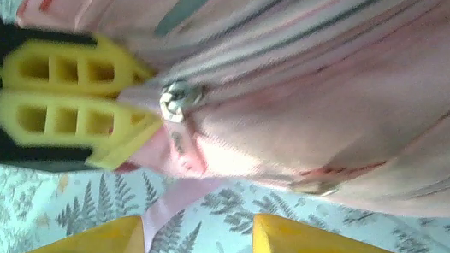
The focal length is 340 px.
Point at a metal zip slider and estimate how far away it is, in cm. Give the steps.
Location: (173, 100)
Endpoints: (174, 121), (185, 81)
Size in pixels = sqrt((185 - 174)^2 + (121 - 81)^2) = 41 px
True size ≈ 1.4 cm
Depth = focal length * true size / size in pixels = 340 * 1.4 / 41 = 11.6 cm
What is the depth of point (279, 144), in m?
0.098
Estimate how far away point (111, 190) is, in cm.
30.0
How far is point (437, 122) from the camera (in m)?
0.089
